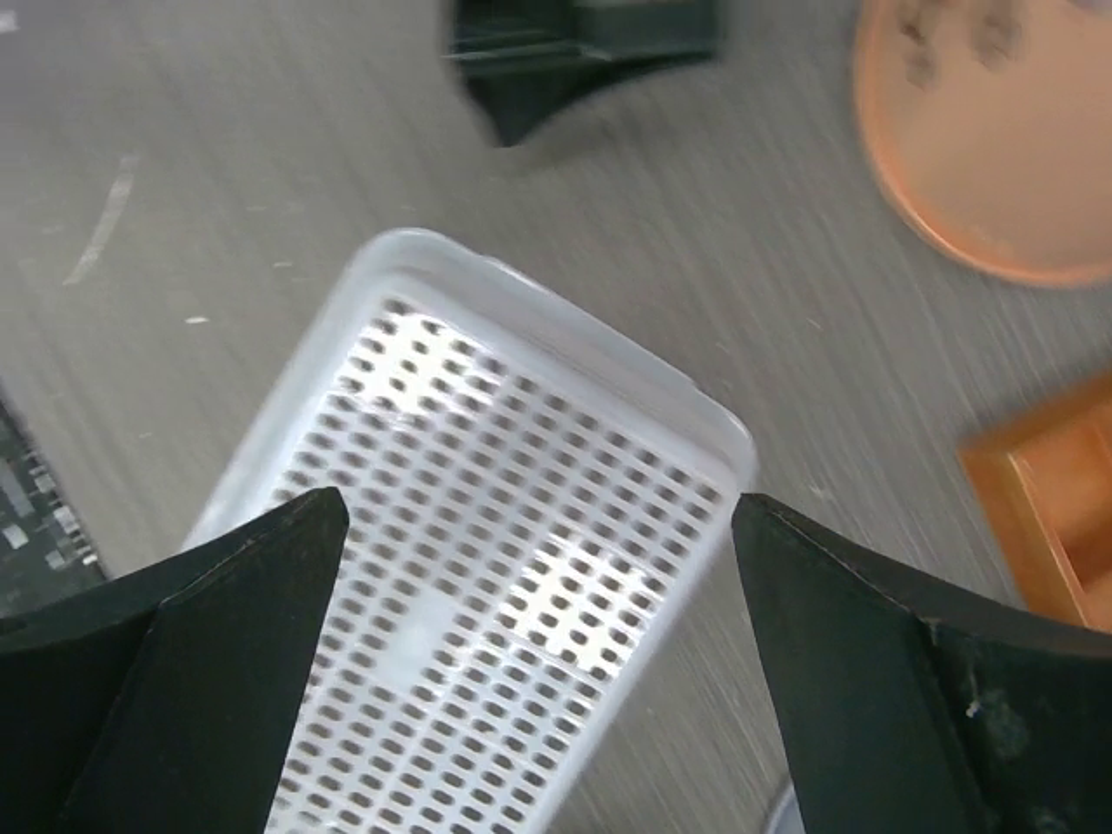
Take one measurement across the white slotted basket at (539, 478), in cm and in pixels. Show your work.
Actual size: about 27.0 cm
Edge pixels: (237, 454), (625, 693)
Size in the image = sqrt((625 - 237)^2 + (693 - 454)^2) = 456 px
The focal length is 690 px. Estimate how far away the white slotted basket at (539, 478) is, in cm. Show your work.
Distance from the camera = focal length * actual size / size in the image = 690 * 27.0 / 456 = 40.9 cm
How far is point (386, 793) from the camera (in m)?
0.408
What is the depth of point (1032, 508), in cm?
37.1
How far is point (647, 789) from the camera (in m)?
0.418
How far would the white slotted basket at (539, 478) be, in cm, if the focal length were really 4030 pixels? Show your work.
Distance from the camera = focal length * actual size / size in the image = 4030 * 27.0 / 456 = 238.6 cm
